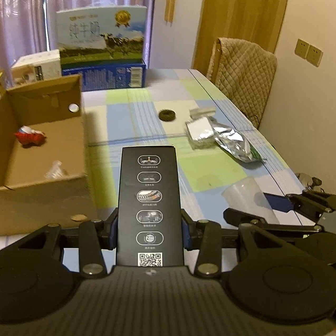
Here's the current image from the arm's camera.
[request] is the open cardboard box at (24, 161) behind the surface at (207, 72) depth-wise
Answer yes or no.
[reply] No.
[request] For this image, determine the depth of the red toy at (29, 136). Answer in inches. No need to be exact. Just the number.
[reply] 15
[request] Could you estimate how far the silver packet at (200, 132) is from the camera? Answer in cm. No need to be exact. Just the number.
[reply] 47
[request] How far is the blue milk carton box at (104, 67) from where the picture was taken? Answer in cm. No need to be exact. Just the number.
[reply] 55
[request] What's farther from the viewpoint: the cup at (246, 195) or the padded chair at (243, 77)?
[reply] padded chair
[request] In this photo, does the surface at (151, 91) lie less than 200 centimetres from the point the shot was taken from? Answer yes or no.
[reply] Yes.
